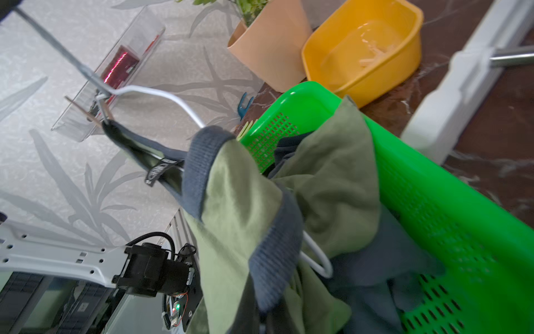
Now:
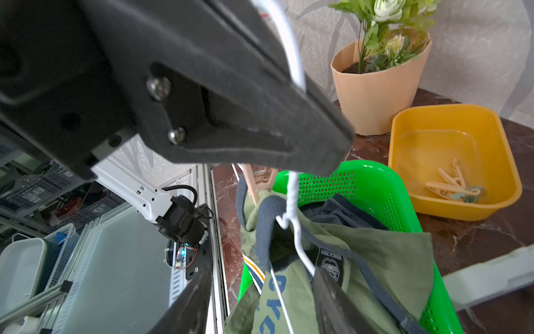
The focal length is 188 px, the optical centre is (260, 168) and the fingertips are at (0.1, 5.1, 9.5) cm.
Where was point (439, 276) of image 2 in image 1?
[377, 125]
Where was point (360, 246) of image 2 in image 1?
[306, 164]
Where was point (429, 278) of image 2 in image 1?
[366, 134]
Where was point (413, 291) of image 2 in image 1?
[359, 157]
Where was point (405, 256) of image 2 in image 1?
[340, 135]
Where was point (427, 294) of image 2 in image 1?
[371, 148]
